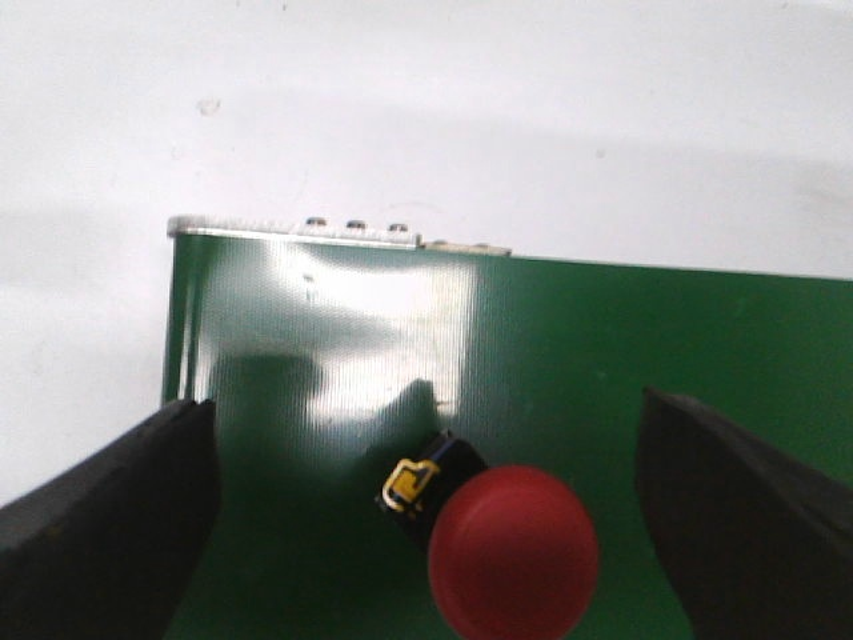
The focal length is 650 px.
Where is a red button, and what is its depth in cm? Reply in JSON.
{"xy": [513, 547], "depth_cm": 14.1}
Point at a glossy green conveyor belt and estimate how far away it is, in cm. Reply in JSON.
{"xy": [333, 354], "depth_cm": 21.0}
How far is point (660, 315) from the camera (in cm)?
23.4
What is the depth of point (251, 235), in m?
0.208
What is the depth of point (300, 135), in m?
0.287
